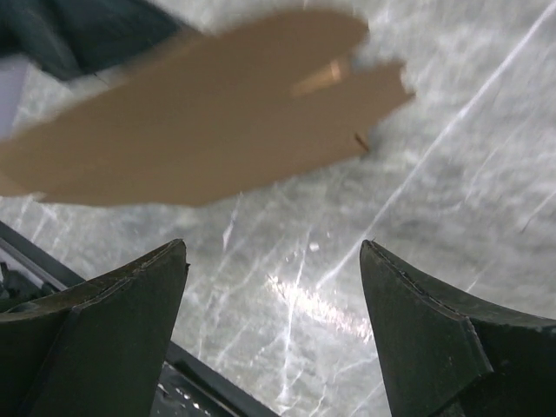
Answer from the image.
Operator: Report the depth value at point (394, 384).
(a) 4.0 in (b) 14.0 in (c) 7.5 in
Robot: a
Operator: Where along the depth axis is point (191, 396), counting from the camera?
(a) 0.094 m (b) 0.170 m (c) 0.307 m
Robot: c
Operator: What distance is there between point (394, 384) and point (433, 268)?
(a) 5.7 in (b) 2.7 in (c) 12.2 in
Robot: a
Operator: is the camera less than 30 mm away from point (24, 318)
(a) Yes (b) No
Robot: b
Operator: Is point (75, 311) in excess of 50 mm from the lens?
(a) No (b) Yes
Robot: b
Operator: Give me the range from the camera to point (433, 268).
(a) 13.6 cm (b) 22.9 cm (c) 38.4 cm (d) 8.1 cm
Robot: b
